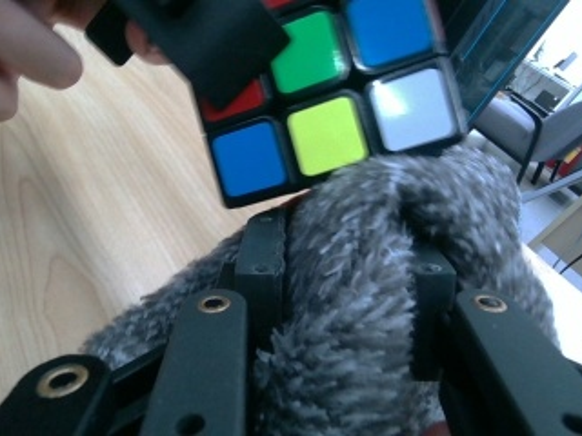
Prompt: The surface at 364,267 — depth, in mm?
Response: Approx. 73 millimeters.

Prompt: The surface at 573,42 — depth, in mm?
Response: Approx. 3489 millimeters.

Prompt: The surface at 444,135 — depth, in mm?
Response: Approx. 98 millimeters.

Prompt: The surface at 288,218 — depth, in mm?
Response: Approx. 94 millimeters.

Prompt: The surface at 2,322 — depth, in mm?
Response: Approx. 161 millimeters.

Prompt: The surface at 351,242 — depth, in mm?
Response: Approx. 75 millimeters.

